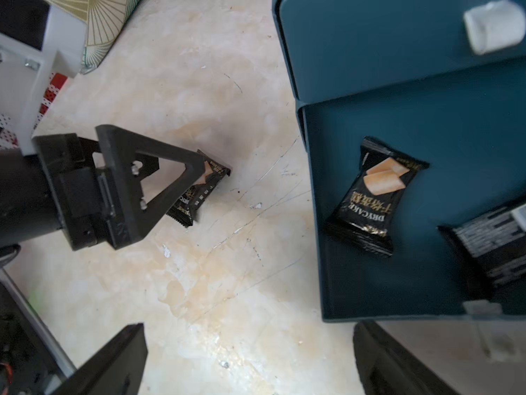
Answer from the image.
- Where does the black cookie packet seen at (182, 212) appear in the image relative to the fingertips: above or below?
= above
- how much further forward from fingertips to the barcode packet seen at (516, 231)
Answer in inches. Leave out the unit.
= 2.9
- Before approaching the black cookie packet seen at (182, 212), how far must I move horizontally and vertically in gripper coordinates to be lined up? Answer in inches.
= left by 2.8; down by 1.3
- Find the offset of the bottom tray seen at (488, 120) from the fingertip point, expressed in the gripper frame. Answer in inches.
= right by 7.8; up by 2.4; forward by 5.6
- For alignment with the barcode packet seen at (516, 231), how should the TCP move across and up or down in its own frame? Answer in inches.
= right by 7.2; up by 0.1
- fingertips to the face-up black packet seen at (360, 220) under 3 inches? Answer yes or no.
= no
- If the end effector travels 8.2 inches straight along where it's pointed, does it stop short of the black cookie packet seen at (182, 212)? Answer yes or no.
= no
